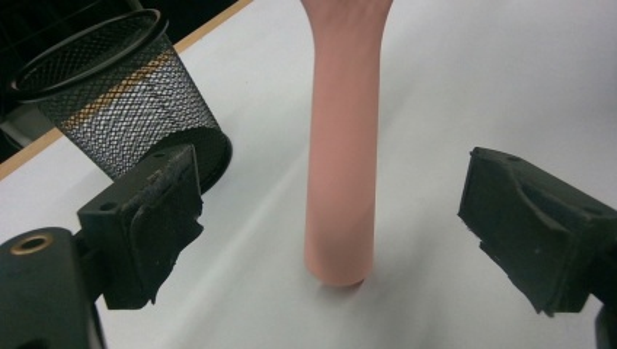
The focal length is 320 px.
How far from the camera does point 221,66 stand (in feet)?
1.15

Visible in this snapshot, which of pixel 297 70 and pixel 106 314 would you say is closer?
pixel 106 314

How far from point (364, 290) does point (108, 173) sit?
0.17 m

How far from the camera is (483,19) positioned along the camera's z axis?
0.28 m

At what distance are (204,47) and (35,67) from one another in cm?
24.5

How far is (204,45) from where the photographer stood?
407 mm

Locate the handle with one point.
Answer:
(342, 167)

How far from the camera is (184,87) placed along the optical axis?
191mm

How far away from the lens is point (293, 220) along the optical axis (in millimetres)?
181

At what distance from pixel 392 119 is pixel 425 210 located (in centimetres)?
7.8

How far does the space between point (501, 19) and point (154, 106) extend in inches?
11.20

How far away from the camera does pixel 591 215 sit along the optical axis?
61 millimetres

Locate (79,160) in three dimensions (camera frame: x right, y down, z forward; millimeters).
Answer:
(-215, -13, 294)

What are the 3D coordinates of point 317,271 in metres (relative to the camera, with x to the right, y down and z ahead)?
(0.004, 0.042, 0.138)

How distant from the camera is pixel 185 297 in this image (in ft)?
0.54

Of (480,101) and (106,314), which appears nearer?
(106,314)

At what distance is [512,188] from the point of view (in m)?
0.08

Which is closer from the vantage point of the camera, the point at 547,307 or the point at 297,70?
the point at 547,307
